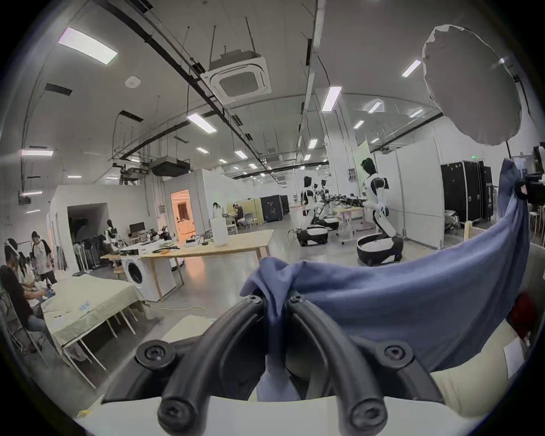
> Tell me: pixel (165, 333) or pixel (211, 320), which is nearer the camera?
pixel (211, 320)
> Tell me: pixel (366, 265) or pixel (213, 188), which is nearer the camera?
pixel (366, 265)
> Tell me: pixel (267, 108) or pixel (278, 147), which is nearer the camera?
pixel (267, 108)
